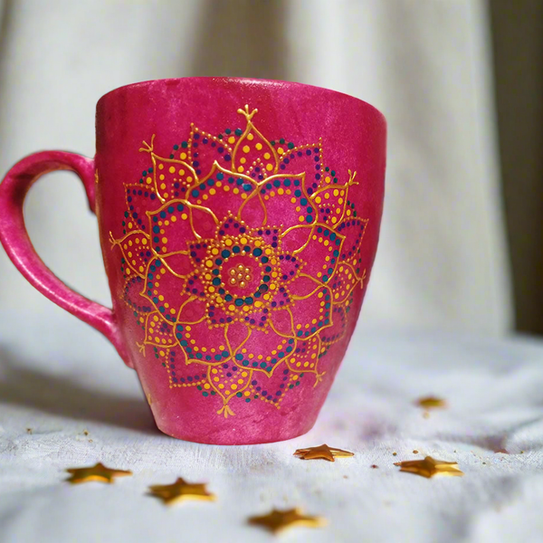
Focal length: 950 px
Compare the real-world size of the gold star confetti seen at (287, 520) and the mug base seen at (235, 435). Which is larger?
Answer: mug base
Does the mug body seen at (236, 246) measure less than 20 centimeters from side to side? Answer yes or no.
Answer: Yes
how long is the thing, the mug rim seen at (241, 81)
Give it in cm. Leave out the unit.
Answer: 8.4
